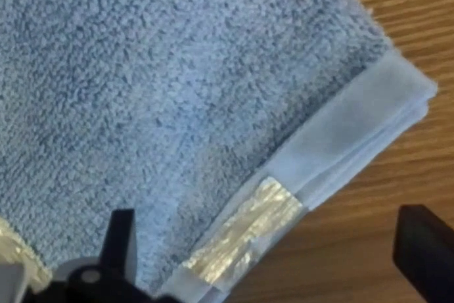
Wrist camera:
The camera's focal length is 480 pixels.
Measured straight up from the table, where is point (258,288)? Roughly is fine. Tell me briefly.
It's 0.00 meters up.
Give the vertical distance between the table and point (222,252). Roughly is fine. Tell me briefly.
It's 0.02 meters up.
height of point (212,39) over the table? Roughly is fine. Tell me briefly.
Its height is 0.03 meters.
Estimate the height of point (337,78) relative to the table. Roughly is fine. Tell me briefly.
It's 0.03 meters up.
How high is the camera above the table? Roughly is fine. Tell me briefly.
The camera is at 0.20 meters.
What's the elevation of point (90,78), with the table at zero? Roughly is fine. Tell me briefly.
Its height is 0.03 meters.
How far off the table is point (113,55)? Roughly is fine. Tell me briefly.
It's 0.03 meters up.
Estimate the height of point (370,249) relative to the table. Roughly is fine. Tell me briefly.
It's 0.00 meters up.
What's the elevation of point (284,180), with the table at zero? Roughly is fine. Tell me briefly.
Its height is 0.02 meters.
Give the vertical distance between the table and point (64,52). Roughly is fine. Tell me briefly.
It's 0.03 meters up.
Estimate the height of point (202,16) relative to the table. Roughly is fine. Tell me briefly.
Its height is 0.03 meters.
